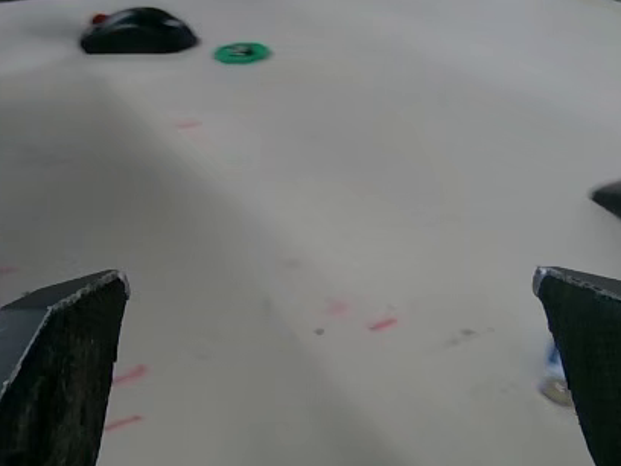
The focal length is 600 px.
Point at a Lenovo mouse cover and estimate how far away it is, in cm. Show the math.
Location: (134, 29)
Edges: (84, 32), (190, 29)
Apparent size = √((190 − 84)² + (32 − 29)²) = 106 px
Physical size ≈ 9.2 cm
Distance = focal length × physical size ÷ apparent size = 600 × 9.2 ÷ 106 = 52.1 cm
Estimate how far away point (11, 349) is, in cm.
6.6
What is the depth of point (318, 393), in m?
0.20
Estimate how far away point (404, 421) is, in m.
0.19
